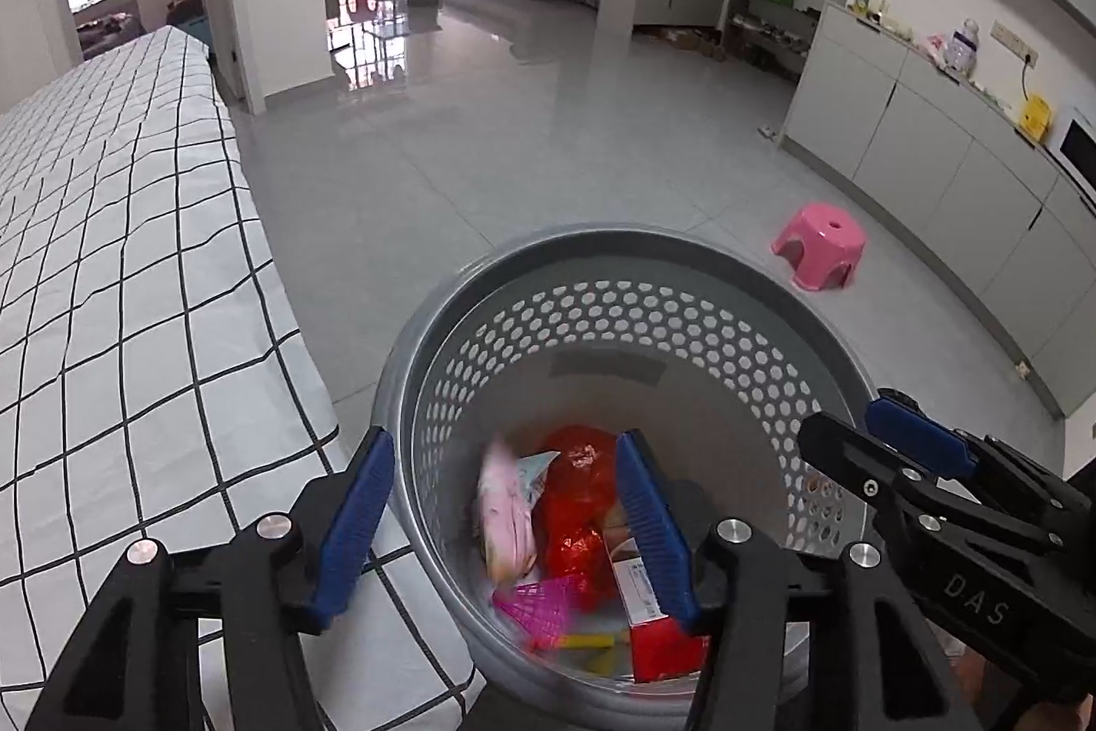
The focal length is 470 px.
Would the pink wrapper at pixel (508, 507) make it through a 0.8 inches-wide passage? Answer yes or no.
no
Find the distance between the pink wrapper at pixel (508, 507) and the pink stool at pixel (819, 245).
141.5 centimeters
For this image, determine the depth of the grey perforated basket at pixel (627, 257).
28.2 centimeters
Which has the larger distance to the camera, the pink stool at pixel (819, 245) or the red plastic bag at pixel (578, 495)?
the pink stool
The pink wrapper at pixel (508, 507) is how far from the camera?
33.1 centimeters
